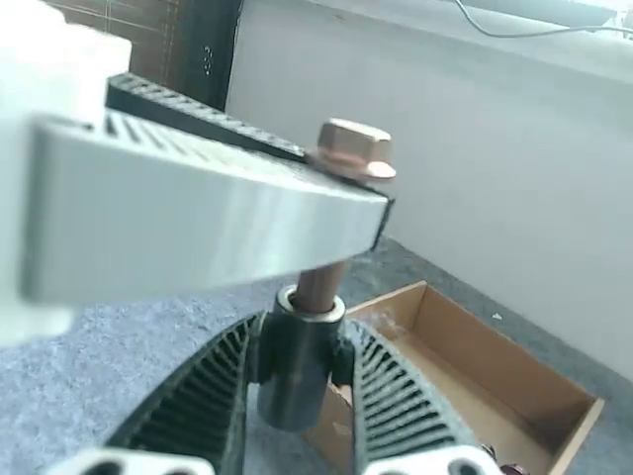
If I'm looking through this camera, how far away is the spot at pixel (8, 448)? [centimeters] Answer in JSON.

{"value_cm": 22.1}

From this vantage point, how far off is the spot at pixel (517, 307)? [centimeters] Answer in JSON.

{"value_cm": 47.6}

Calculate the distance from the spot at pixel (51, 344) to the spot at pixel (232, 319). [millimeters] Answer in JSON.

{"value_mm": 122}

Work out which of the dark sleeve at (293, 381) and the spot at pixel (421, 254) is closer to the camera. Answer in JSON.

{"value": "dark sleeve at (293, 381)"}

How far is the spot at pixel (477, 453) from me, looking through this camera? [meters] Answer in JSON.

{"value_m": 0.073}

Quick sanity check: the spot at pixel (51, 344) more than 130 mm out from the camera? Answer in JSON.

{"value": true}

